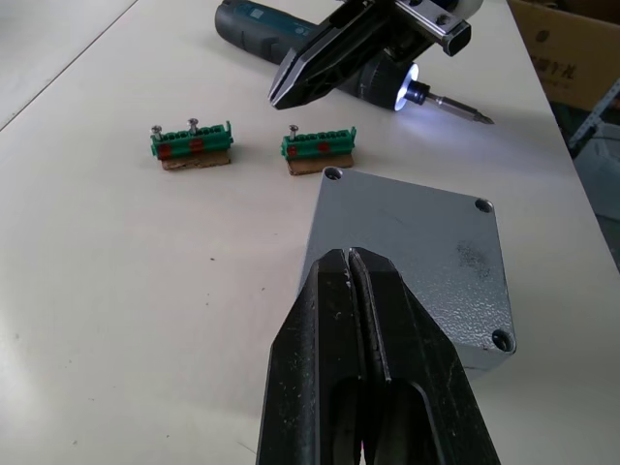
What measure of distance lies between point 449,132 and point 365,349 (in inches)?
10.20

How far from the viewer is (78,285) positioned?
182mm

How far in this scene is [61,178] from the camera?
22.2 centimetres

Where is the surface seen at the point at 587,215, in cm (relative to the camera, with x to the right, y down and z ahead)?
(18.5, -1.1, 25.3)

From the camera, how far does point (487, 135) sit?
29.1 cm

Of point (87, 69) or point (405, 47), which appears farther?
point (87, 69)

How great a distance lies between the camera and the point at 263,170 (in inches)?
9.57

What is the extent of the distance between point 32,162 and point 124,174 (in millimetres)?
56

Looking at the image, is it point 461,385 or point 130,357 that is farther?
point 130,357

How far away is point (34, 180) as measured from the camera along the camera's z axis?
21.9 centimetres

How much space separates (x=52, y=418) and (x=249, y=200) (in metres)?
0.14

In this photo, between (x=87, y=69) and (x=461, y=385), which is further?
(x=87, y=69)

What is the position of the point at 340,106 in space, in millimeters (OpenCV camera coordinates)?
(22, -95, 290)

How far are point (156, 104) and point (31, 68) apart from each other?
10.3 cm

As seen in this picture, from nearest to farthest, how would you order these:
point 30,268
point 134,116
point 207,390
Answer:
point 207,390 < point 30,268 < point 134,116

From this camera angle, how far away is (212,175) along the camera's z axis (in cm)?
23.6

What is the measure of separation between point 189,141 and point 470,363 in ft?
0.63

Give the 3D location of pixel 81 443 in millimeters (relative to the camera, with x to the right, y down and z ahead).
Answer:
(-88, 81, 144)

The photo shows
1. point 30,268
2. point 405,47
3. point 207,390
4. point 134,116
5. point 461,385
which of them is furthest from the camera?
point 134,116

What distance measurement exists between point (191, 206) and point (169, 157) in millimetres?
39

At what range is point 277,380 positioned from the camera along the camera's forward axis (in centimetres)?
6.0

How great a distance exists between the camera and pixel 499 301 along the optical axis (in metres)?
0.14

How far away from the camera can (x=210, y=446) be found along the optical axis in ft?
0.48
